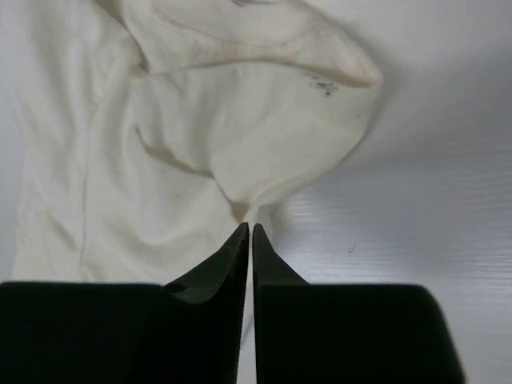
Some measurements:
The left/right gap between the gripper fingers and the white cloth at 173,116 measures 5.1 centimeters left.
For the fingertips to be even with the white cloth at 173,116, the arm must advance 7.9 centimeters.
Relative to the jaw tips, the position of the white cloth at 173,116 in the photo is higher.
